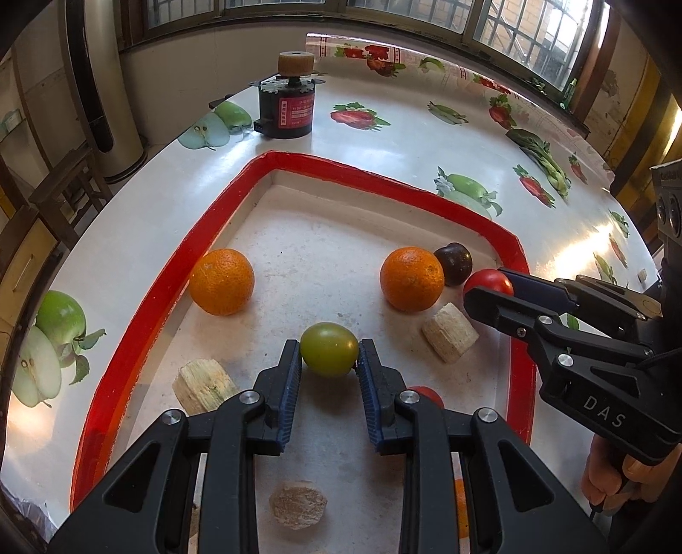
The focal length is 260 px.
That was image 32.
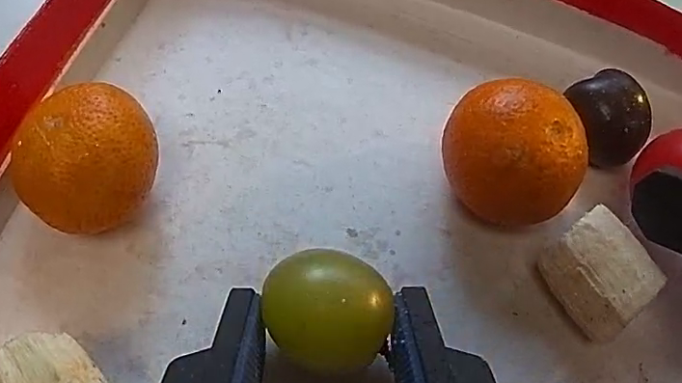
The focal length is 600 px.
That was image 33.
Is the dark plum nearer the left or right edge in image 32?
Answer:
right
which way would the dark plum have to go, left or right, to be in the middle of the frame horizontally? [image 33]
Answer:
left
